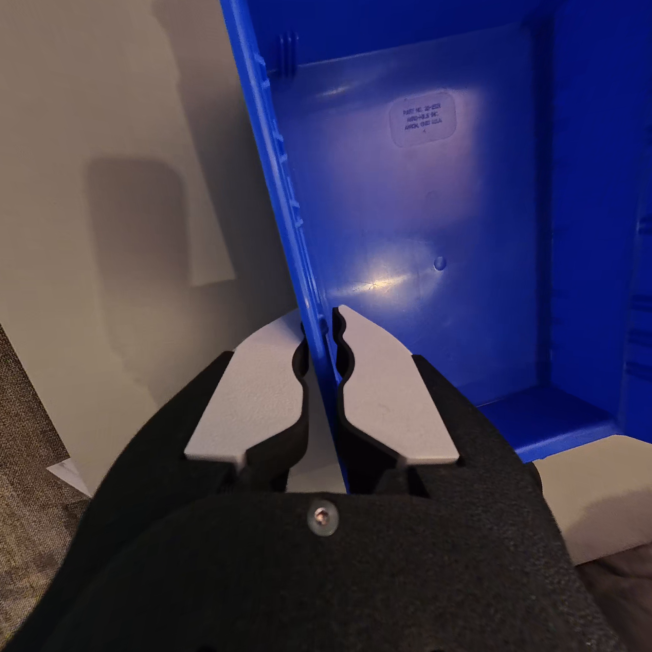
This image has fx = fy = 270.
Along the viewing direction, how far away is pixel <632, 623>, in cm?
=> ~27.2 centimeters
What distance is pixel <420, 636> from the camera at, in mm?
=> ~38 millimeters
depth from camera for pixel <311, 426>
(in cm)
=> ~22.1 centimeters
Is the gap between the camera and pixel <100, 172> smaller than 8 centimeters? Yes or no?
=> No
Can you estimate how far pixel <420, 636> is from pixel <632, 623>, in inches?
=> ~17.8 inches
